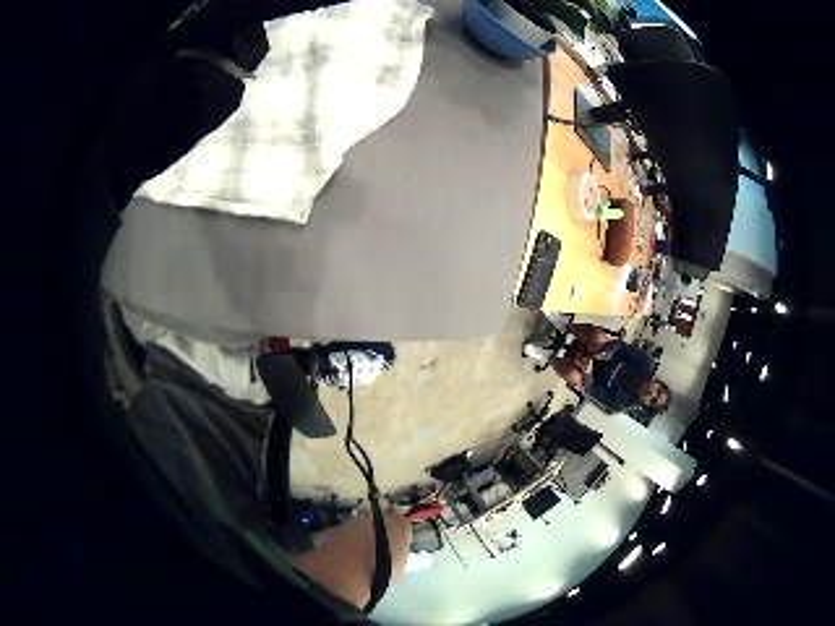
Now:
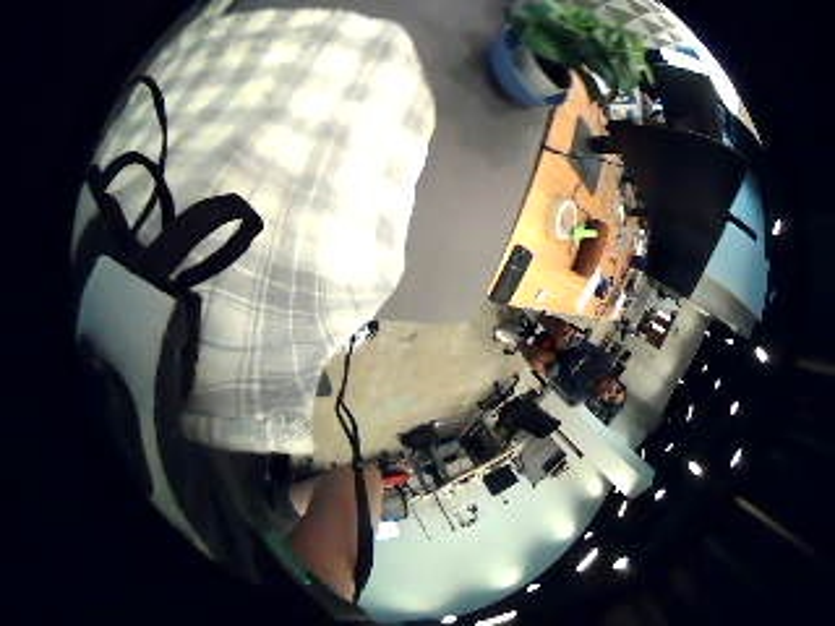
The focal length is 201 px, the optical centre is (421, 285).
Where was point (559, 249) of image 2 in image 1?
[587, 233]
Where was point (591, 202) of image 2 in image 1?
[608, 178]
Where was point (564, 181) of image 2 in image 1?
[577, 154]
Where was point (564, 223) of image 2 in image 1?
[588, 200]
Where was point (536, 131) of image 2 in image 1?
[535, 94]
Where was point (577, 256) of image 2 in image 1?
[606, 242]
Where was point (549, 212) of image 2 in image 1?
[570, 188]
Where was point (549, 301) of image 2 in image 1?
[583, 299]
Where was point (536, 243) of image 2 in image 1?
[561, 228]
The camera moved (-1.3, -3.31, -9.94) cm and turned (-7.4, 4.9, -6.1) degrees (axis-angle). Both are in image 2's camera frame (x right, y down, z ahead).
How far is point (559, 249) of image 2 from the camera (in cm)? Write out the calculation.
In image 1: (587, 233)
Lens distortion: too large to triangulate
Depth by eye ≈ 55.6 cm
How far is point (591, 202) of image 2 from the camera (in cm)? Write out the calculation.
In image 1: (608, 178)
Lens distortion: too large to triangulate
Depth by eye ≈ 54.9 cm
